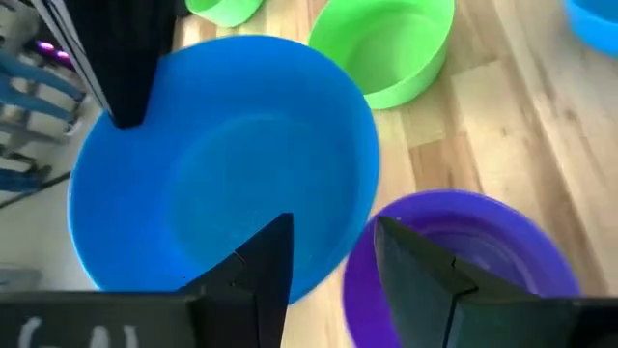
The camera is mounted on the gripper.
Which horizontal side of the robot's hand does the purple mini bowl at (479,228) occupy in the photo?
Right
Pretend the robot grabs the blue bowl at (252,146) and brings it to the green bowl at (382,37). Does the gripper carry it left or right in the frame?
Right
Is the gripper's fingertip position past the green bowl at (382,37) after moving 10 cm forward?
Nope
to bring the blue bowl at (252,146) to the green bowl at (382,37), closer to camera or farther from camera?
Farther
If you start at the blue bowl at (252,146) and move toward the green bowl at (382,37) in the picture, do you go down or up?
Up
